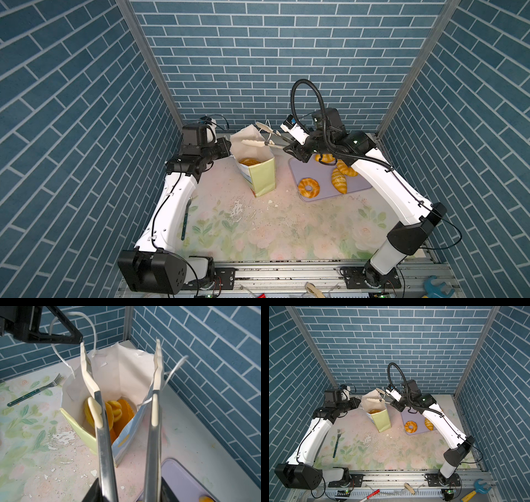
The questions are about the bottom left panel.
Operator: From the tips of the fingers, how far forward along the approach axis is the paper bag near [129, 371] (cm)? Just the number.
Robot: 28.8
